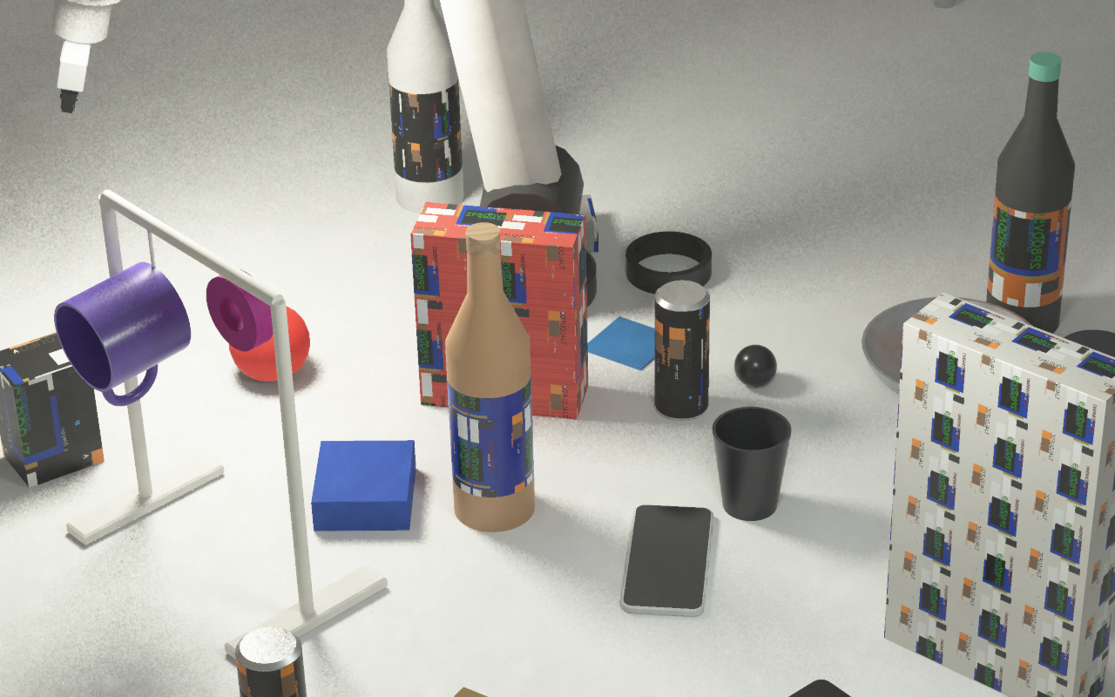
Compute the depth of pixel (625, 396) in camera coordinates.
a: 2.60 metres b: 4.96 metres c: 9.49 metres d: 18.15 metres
a
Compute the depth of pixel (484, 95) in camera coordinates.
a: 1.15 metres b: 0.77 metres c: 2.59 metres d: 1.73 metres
c
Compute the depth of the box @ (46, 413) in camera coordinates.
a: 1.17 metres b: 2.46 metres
b
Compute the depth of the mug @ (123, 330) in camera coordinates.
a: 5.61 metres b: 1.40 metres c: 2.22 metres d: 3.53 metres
c
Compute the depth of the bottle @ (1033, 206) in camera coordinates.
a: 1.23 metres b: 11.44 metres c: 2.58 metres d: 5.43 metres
c
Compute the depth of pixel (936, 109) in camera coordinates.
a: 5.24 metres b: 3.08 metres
b
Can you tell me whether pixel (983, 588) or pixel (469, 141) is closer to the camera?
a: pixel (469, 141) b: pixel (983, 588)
b
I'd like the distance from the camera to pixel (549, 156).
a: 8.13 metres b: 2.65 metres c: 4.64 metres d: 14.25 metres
b
